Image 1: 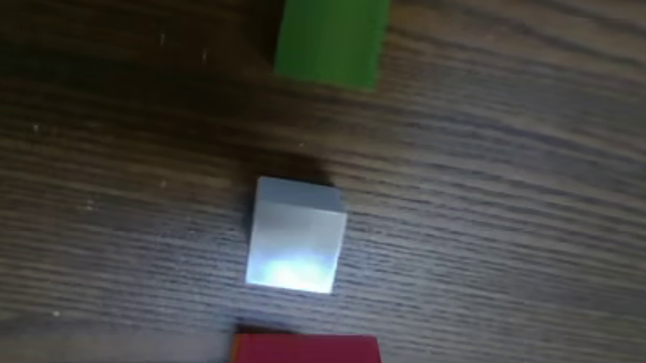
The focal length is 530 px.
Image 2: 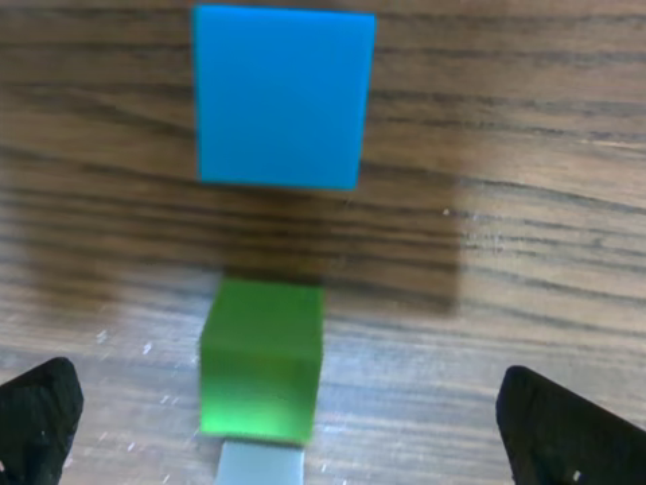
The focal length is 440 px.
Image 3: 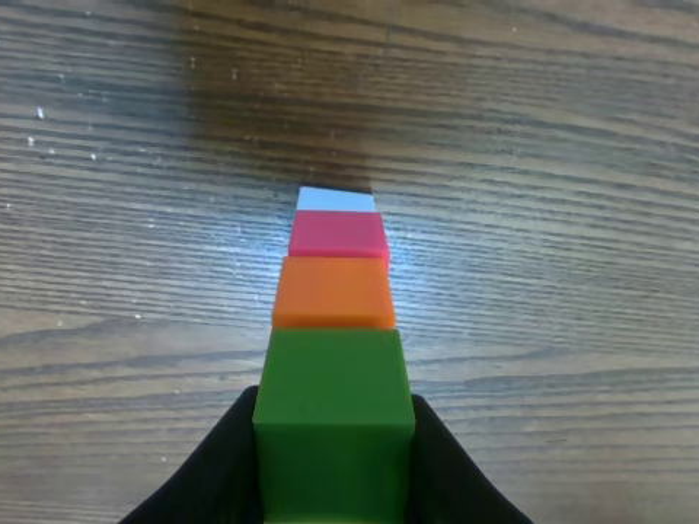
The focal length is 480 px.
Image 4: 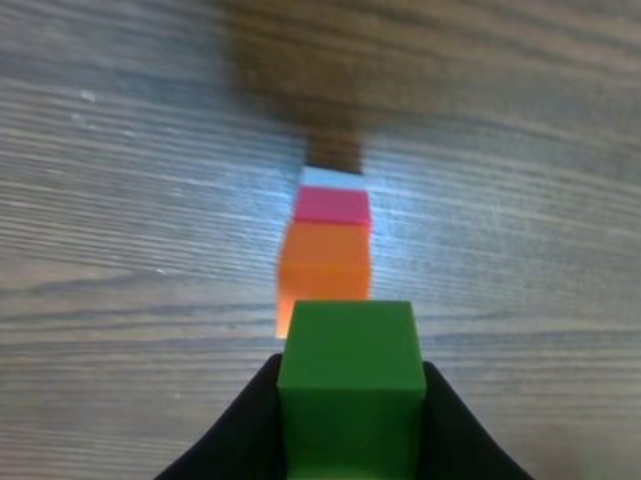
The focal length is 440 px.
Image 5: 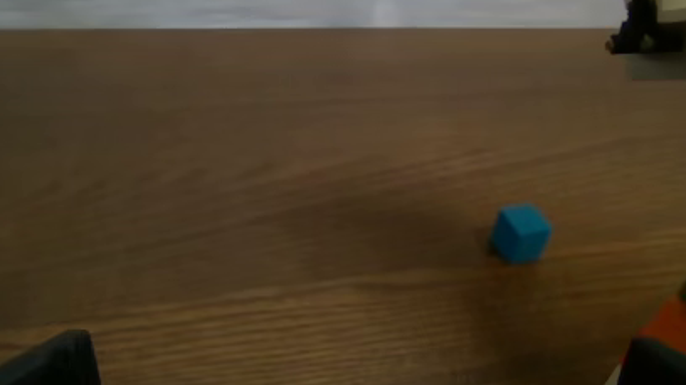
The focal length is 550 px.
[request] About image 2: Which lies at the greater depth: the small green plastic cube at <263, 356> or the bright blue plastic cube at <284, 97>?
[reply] the small green plastic cube
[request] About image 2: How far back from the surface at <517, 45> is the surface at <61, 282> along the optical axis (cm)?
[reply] 2.1 cm
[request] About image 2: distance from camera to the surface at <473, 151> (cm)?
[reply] 10.1 cm
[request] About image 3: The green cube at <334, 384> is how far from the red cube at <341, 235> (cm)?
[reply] 5.4 cm
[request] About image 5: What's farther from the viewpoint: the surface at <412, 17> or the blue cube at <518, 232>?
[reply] the surface at <412, 17>
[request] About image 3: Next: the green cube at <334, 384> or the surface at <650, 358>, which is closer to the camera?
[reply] the green cube at <334, 384>
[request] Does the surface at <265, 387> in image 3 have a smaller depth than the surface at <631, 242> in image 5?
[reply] yes
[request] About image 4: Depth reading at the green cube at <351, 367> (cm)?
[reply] 8.0 cm
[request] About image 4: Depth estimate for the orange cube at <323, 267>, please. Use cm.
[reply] 12.7 cm
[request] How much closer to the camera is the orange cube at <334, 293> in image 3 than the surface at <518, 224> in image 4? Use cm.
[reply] 9.0 cm
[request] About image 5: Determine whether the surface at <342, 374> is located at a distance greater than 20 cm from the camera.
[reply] yes
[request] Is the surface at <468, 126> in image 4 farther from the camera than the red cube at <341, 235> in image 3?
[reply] yes
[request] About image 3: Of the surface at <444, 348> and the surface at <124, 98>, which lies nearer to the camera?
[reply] the surface at <124, 98>
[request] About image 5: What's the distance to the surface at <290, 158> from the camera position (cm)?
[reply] 42.9 cm
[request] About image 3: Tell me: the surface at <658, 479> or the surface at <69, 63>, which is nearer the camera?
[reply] the surface at <69, 63>
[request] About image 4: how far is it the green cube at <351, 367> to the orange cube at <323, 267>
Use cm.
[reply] 5.0 cm
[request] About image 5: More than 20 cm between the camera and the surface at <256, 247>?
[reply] yes
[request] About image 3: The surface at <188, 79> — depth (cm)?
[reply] 15.1 cm
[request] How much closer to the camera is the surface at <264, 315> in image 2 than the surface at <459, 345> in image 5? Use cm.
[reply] 20.7 cm
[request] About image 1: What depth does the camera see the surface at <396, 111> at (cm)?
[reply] 17.2 cm
